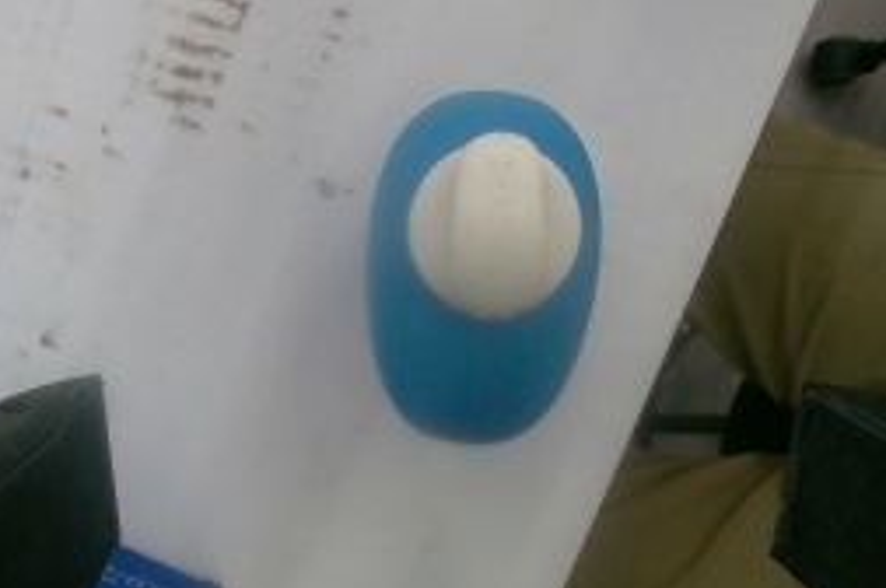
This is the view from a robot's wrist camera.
Is the width of the white cap above 7 centimeters? True or false?
False.
